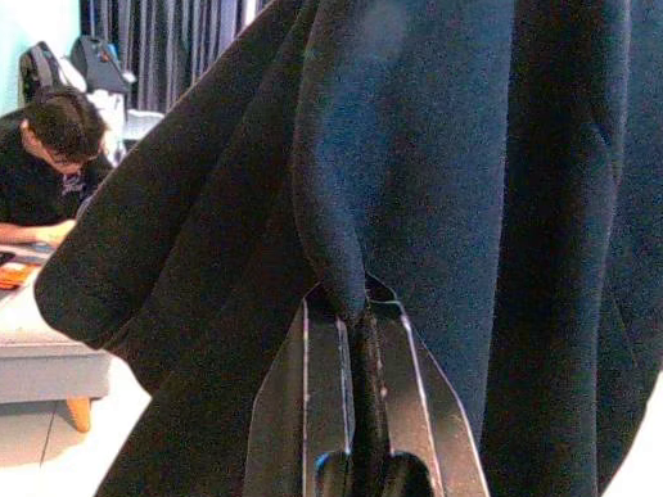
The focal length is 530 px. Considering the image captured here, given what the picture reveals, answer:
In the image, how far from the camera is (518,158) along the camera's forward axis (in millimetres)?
124

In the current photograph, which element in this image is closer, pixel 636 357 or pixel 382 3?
pixel 382 3

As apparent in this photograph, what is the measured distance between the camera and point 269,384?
0.248 ft

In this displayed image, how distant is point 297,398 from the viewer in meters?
0.068

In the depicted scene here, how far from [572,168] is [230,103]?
81mm

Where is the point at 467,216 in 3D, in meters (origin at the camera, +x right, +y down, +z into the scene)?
(0.026, -0.006, 0.104)

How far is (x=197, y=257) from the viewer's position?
0.414 feet

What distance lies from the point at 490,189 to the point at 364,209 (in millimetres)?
25

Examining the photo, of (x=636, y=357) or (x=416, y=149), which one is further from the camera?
(x=636, y=357)

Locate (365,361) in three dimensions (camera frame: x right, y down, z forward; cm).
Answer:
(0.5, 1.7, 7.8)

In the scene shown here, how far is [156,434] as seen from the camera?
115 mm

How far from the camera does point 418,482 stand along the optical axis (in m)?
0.062

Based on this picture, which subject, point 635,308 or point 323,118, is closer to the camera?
point 323,118

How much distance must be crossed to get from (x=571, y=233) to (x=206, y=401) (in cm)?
8.7

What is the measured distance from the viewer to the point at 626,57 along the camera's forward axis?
11.3 cm

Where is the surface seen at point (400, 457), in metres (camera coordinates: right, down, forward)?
(0.008, 0.024, 0.062)

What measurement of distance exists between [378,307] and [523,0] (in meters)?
0.081

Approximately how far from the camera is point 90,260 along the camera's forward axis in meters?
0.140

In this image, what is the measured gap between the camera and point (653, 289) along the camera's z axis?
14.3cm

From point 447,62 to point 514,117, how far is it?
0.095ft

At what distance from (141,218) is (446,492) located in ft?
0.336
